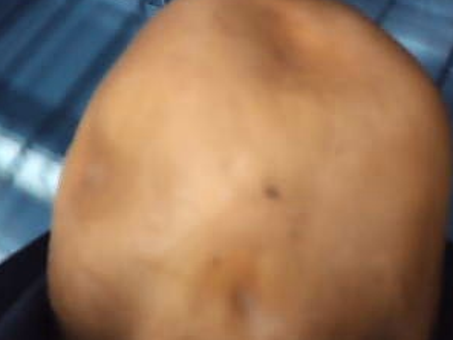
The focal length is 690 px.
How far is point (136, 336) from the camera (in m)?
0.087
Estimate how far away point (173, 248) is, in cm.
8.4
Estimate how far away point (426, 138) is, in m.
0.094
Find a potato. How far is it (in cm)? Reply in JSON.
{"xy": [253, 241], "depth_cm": 8.3}
